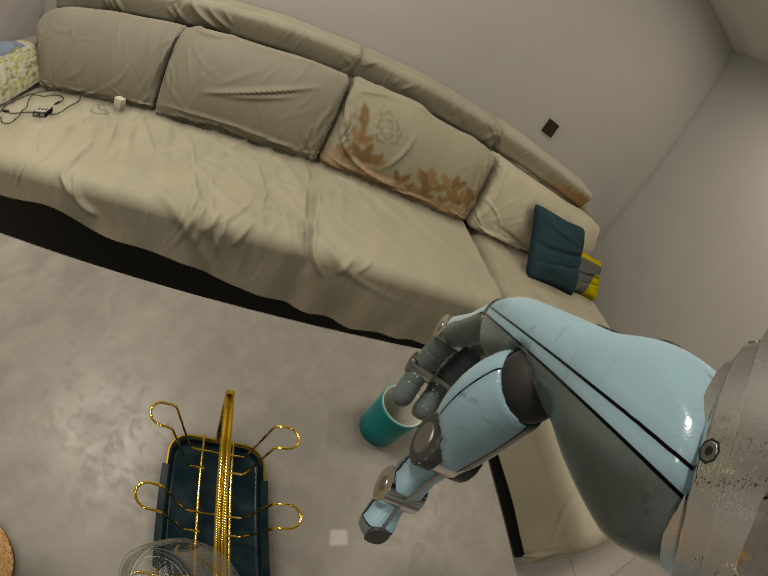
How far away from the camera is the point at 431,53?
1.410 meters

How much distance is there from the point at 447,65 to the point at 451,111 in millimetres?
295

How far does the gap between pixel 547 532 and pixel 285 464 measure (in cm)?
81.2

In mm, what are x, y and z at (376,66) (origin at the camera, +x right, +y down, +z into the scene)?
(-31, -923, 1251)

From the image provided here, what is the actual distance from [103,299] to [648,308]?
266.1cm

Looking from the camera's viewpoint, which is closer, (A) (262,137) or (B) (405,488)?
(B) (405,488)

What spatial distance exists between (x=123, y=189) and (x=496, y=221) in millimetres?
1502

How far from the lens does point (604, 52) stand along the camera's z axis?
54.54 inches

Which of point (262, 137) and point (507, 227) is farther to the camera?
point (507, 227)

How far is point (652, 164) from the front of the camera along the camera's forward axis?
1.924m

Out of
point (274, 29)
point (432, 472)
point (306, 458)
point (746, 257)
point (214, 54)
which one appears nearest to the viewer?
point (432, 472)

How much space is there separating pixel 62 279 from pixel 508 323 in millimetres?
712

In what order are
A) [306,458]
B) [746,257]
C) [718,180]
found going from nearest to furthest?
[306,458]
[746,257]
[718,180]

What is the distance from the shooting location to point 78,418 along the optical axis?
1.094ft

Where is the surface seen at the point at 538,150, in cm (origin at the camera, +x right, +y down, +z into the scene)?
(83.9, -74.7, 166.7)

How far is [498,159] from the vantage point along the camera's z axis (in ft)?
4.917

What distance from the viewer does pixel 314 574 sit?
356 millimetres

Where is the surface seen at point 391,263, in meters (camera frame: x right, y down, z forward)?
(0.023, -0.074, 1.053)

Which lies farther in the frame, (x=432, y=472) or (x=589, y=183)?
(x=589, y=183)

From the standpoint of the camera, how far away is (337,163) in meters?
1.320

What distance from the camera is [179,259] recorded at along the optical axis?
0.870 metres

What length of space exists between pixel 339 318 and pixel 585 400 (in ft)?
3.554

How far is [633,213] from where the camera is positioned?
2.104 metres
